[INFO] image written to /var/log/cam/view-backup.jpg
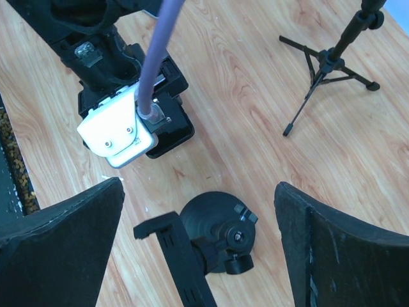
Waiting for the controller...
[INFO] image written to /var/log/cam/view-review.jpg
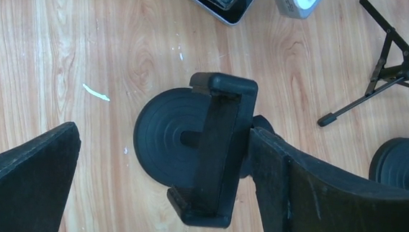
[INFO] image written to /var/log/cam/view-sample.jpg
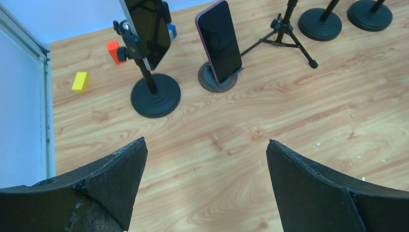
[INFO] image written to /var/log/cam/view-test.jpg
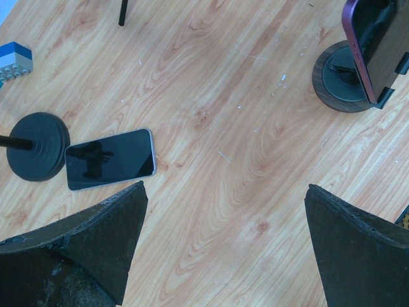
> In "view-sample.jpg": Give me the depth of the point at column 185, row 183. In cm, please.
40 centimetres
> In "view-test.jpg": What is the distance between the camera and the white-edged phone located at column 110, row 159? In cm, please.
42 centimetres
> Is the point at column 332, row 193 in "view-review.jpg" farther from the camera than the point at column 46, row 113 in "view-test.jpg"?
Nope
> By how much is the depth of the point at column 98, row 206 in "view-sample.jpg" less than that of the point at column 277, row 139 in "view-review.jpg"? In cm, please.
4 centimetres
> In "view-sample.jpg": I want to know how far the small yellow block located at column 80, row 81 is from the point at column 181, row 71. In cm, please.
24 centimetres
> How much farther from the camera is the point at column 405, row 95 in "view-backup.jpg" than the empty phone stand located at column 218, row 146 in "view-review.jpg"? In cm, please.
31 centimetres
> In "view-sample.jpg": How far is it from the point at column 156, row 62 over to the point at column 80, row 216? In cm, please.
30 centimetres
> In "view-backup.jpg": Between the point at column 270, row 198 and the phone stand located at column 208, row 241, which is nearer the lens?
The phone stand located at column 208, row 241
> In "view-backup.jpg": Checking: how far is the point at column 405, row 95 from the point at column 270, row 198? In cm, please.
31 centimetres
